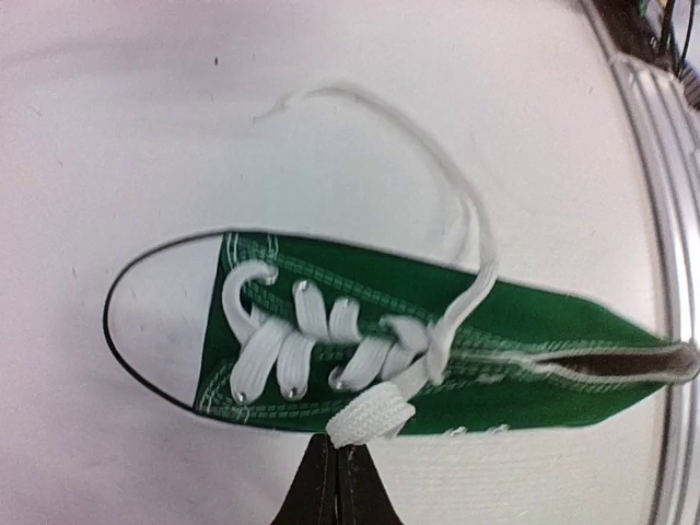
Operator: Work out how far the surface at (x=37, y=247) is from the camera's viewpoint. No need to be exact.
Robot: 18 cm
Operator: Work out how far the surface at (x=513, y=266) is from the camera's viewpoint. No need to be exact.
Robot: 19 cm
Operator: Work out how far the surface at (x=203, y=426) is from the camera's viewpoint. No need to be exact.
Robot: 16 cm
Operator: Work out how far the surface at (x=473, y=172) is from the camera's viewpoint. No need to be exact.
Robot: 20 cm
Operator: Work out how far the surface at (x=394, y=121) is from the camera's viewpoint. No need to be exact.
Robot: 21 cm
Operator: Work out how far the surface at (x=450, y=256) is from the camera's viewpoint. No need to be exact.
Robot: 19 cm
